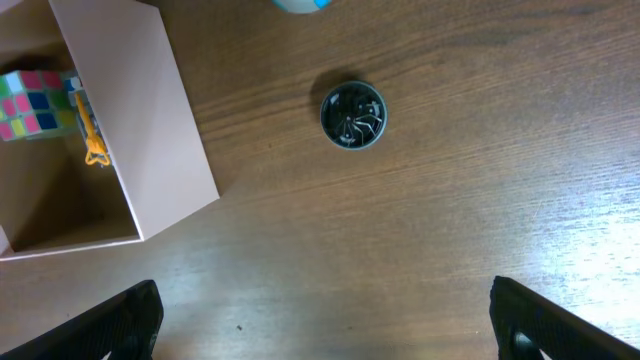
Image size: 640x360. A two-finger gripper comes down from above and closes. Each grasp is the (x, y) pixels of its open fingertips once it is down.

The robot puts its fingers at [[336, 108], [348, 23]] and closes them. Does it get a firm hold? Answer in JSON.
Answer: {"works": false, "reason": "finger_hits_object"}

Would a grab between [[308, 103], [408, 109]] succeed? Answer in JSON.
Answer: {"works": true}

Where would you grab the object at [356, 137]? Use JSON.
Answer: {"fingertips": [[336, 73], [375, 154]]}

